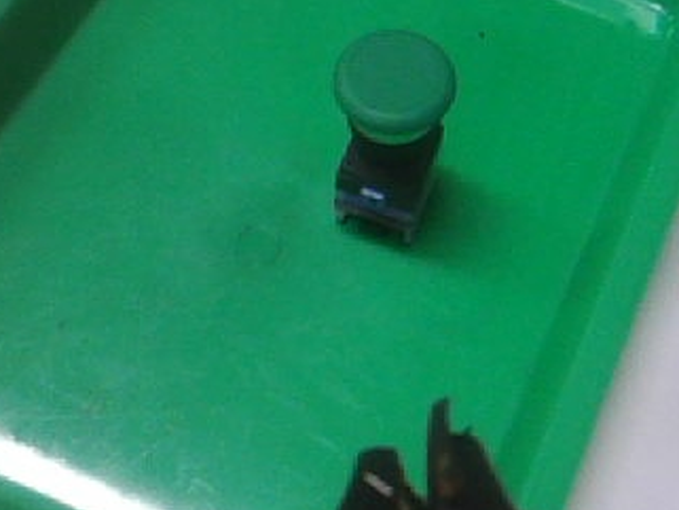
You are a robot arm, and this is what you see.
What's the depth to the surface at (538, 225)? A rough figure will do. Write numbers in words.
Three hundred seventy-six millimetres.
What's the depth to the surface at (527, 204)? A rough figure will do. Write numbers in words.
Three hundred eighty millimetres.
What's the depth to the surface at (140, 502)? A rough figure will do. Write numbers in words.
Three hundred twenty-nine millimetres.
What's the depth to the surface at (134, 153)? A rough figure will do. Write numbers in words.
Three hundred eighty-seven millimetres.
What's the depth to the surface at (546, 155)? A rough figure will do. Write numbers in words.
Three hundred eighty-nine millimetres.
